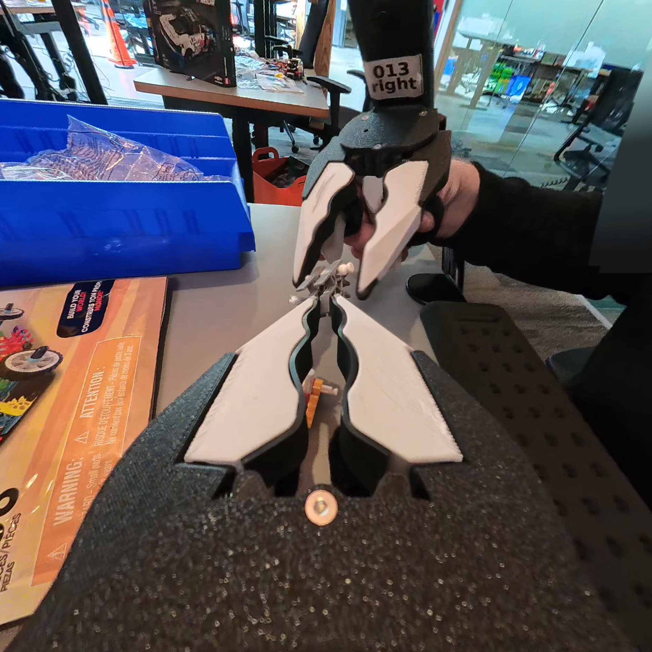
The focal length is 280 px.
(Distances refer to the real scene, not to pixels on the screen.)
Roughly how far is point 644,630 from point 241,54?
236.1cm

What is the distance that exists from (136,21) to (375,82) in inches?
217.87

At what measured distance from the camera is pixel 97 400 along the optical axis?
0.623ft

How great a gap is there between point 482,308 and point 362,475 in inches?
11.37

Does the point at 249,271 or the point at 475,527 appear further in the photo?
the point at 249,271

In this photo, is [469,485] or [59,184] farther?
[59,184]

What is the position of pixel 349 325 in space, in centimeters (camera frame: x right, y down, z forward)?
(0.9, 0.0, 10.9)

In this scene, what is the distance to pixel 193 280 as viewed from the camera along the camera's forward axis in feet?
1.00

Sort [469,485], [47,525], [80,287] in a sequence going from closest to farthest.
[469,485]
[47,525]
[80,287]

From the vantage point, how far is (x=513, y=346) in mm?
271

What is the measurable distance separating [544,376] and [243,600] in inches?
11.60

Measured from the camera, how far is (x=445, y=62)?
3.20 metres

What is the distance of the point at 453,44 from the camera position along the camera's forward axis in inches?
123.52

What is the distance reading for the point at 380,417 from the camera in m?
0.07

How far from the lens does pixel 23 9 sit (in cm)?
183.7

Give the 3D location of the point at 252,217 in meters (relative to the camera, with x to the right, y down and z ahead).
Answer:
(-0.105, -0.156, 0.407)

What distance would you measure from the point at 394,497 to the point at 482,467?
2.2 cm

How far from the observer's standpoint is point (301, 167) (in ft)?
5.87

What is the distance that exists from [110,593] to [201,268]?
306mm

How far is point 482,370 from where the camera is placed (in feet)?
0.82

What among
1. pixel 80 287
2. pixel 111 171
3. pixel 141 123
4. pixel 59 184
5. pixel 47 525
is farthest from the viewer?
pixel 141 123

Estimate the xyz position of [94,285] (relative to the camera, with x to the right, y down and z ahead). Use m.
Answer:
(-0.214, -0.037, 0.260)

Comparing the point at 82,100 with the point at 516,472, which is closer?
the point at 516,472
